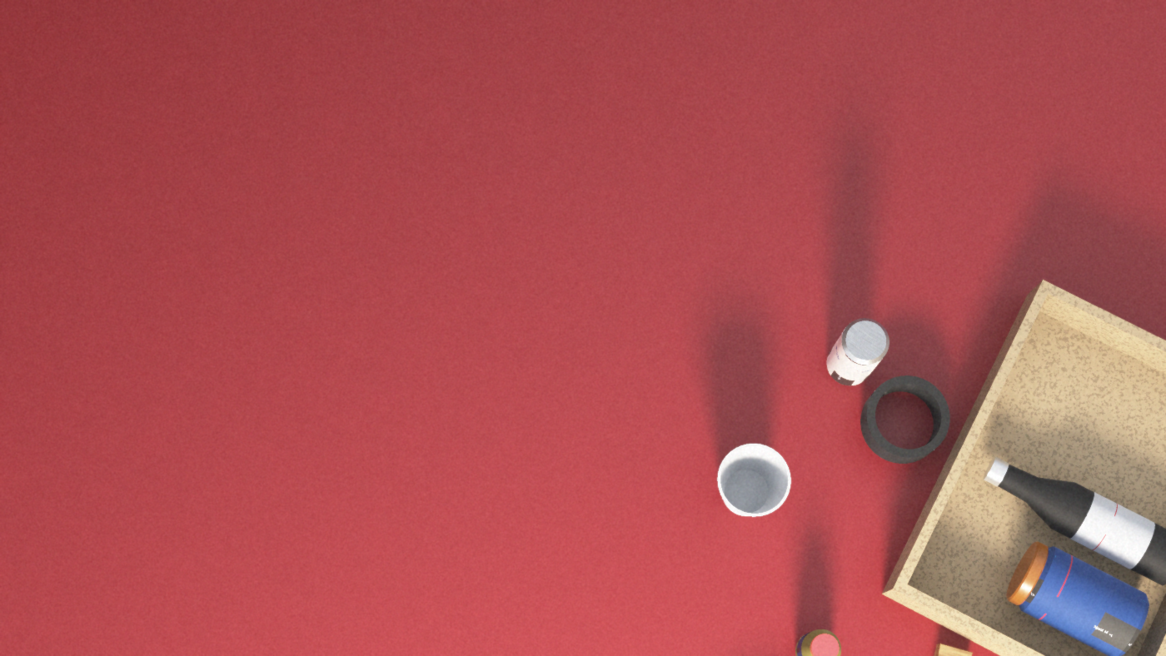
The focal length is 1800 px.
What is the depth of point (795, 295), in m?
2.14
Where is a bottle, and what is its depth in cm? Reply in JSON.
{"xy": [1088, 519], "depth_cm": 202.3}
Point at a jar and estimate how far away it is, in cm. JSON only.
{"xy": [1078, 599], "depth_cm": 198.2}
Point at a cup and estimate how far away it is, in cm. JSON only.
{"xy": [754, 480], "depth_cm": 209.0}
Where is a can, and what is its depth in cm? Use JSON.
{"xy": [858, 351], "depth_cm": 199.1}
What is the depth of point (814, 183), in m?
2.17
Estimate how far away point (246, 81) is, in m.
2.20
